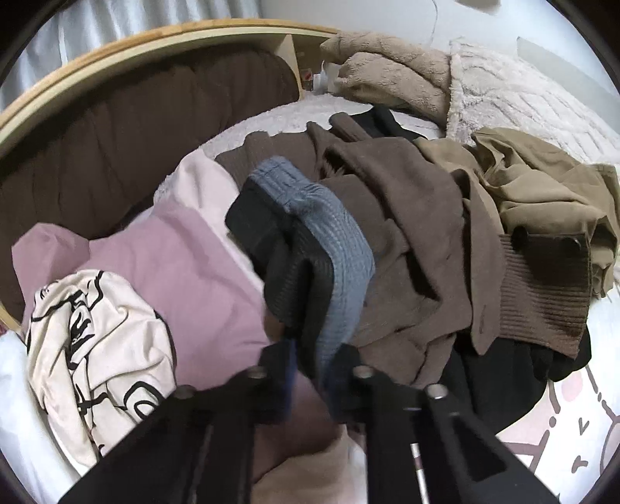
Who is nearer to the camera, the spot at [405, 454] or the spot at [264, 422]? Tell me briefly. -> Closer: the spot at [405, 454]
distance the spot at [269, 394] and the spot at [405, 454]
(Unit: centimeters) Tell me briefly. -> Roughly 4.8 centimetres.
Give me the depth of the spot at [269, 394]. (Unit: centimeters) Tell me briefly. -> Estimated at 7.2 centimetres.
